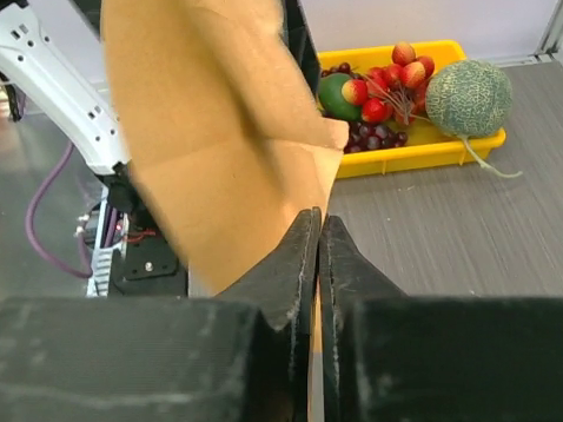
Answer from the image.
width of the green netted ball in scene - 11.5cm.
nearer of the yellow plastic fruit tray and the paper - The paper.
